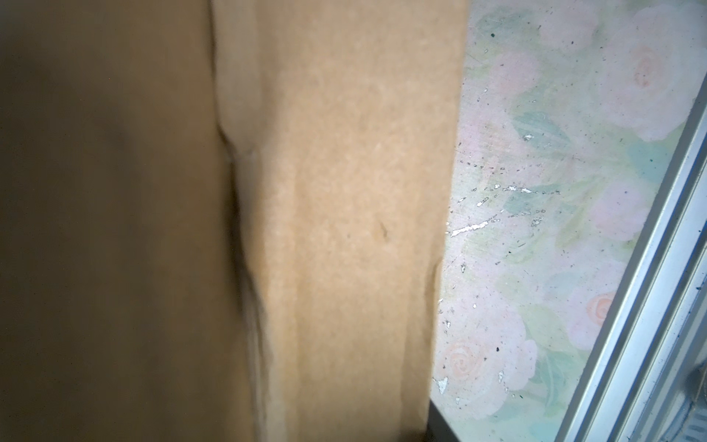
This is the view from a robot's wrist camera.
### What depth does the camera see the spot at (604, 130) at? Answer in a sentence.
The z-distance from the camera to the spot at (604, 130) is 20.6 cm.

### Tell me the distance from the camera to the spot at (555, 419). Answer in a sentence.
From where the picture was taken, the spot at (555, 419) is about 24.0 cm away.

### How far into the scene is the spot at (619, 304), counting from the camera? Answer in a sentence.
The distance from the camera to the spot at (619, 304) is 22.4 cm.

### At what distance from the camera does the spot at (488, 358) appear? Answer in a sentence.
The z-distance from the camera to the spot at (488, 358) is 23.4 cm.

